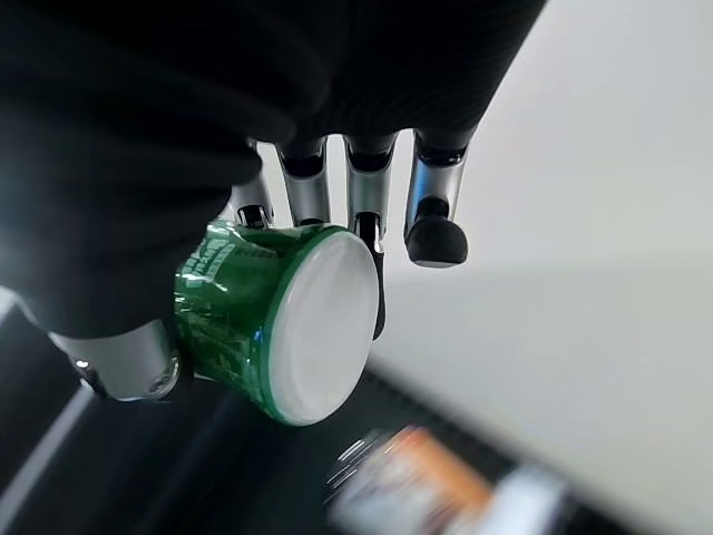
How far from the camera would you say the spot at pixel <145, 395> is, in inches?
3.5
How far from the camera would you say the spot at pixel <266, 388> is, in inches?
3.2
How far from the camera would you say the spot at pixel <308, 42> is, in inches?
2.2
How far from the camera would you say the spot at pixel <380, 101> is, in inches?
3.1
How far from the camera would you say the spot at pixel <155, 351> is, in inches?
3.2
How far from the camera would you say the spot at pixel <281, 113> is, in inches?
2.5
